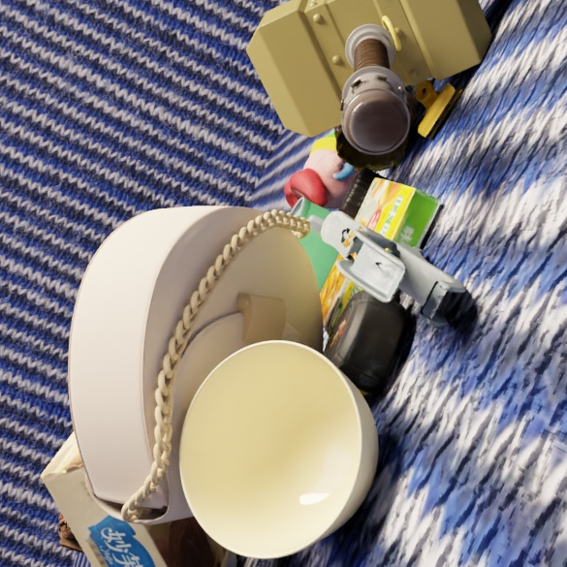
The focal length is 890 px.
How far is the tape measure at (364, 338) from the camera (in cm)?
58.5
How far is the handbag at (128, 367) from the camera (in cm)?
61.9
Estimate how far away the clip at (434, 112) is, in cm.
77.0
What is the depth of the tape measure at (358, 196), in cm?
82.9
